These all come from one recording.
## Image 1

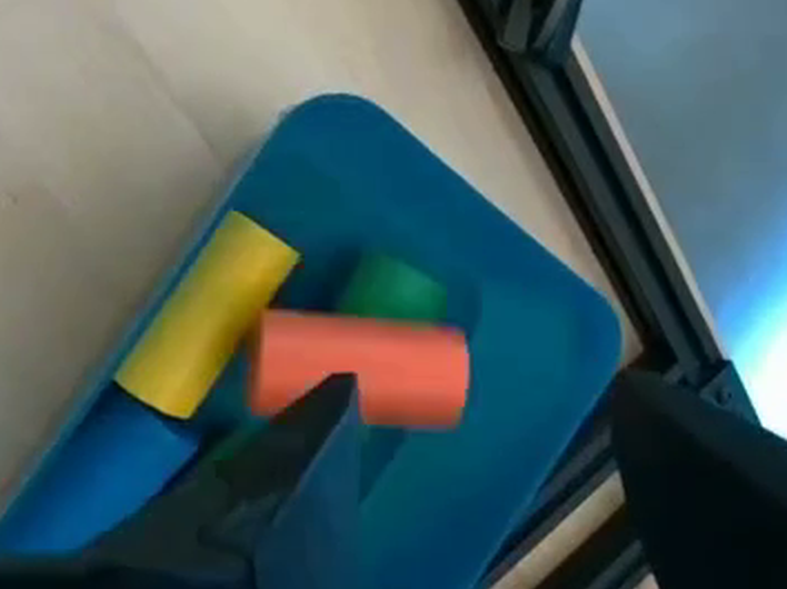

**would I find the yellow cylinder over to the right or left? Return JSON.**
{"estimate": "left"}

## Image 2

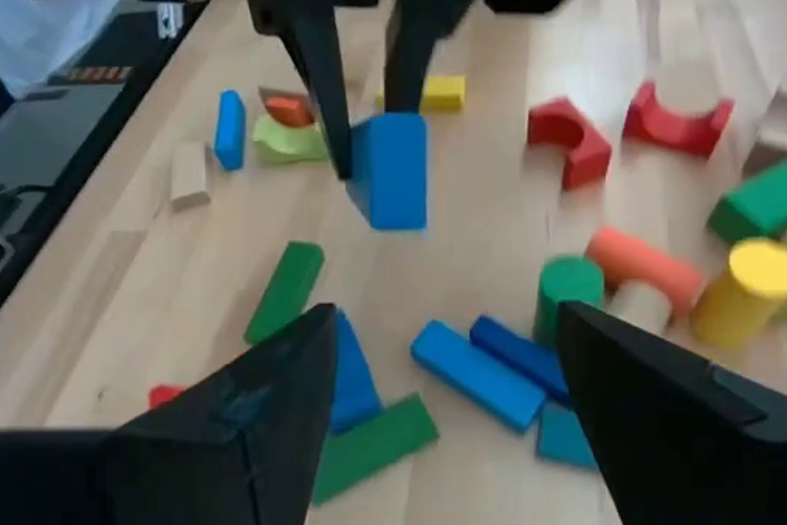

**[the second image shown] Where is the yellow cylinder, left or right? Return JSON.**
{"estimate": "right"}

